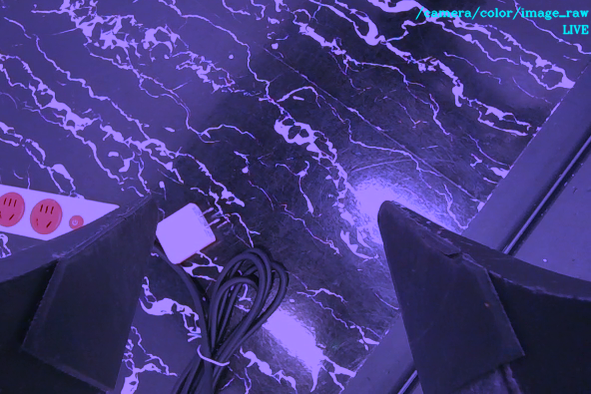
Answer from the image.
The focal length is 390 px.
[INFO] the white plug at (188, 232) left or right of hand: Left
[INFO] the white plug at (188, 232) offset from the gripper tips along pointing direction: 100 millimetres
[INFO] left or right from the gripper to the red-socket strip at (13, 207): Left
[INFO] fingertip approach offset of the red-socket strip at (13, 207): 134 millimetres
